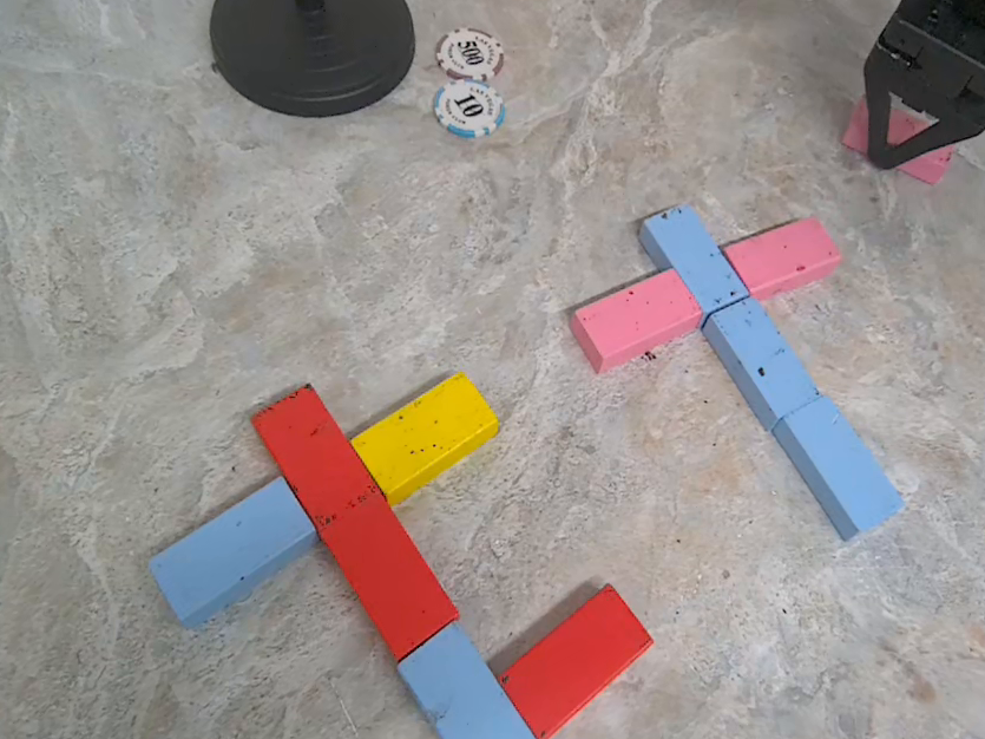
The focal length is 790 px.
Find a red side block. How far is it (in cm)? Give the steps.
Pixel: (599, 642)
Endpoints: (518, 712), (632, 612)
Apparent span = √((632 - 518)² + (712 - 612)²) = 152 px
Actual span ≈ 5.9 cm
Distance = focal length · actual span / apparent span = 790 · 5.9 / 152 = 30.7 cm
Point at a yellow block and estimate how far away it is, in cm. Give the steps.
Pixel: (441, 426)
Endpoints: (370, 474), (483, 398)
Apparent span = √((483 - 370)² + (474 - 398)²) = 136 px
Actual span ≈ 5.9 cm
Distance = focal length · actual span / apparent span = 790 · 5.9 / 136 = 34.3 cm
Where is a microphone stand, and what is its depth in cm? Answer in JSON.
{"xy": [308, 18], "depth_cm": 44.8}
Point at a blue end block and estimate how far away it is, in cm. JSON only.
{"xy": [458, 692], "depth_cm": 30.7}
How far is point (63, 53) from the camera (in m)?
0.442
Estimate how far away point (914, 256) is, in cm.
45.4
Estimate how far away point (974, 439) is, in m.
0.406
